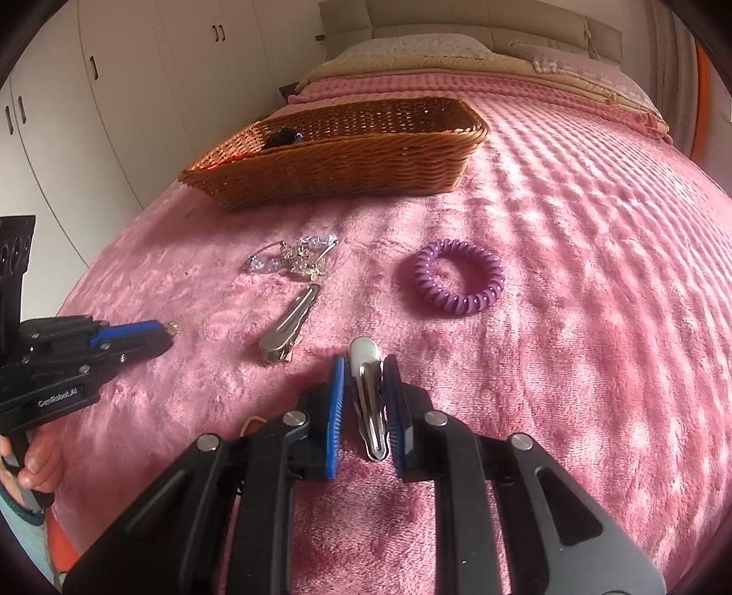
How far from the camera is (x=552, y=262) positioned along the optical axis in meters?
0.154

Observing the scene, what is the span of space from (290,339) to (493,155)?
11.59 inches

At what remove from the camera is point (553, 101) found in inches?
23.63

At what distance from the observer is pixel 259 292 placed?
0.175 metres

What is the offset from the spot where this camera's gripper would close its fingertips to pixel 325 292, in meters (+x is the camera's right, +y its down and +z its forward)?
(-0.024, -0.039, 0.038)

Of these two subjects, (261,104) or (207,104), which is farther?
(261,104)

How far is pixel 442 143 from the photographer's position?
0.547 ft

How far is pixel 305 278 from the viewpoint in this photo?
178 millimetres

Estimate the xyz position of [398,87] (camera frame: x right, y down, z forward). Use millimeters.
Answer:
(111, -700, 746)

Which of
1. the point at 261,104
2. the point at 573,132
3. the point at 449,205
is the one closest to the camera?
the point at 449,205

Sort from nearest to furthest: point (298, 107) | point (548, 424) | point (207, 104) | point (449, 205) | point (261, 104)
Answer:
point (548, 424) < point (449, 205) < point (298, 107) < point (207, 104) < point (261, 104)

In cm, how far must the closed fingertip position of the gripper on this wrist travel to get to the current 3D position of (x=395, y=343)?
2.1

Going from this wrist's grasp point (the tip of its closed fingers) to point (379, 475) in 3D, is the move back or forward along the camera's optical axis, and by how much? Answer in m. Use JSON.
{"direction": "back", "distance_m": 0.033}

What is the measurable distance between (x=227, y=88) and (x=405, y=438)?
1853 mm

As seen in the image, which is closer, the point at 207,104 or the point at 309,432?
the point at 309,432

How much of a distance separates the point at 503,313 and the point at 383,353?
0.067m

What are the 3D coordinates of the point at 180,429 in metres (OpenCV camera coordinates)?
(-0.099, 0.071, 0.116)

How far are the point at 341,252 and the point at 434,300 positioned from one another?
0.075 meters

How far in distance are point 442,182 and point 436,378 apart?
0.159 metres

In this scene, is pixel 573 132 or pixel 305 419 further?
pixel 573 132

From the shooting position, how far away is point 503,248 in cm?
16.9

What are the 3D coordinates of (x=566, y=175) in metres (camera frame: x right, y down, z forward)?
(0.226, -0.137, 0.235)

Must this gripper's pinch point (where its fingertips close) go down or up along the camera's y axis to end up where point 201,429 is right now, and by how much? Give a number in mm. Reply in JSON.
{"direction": "down", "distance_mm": 31}

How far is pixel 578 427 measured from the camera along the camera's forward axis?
89 mm

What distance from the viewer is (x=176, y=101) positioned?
87.5 centimetres

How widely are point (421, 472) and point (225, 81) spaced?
1.876 m

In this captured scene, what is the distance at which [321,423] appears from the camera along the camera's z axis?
80 millimetres
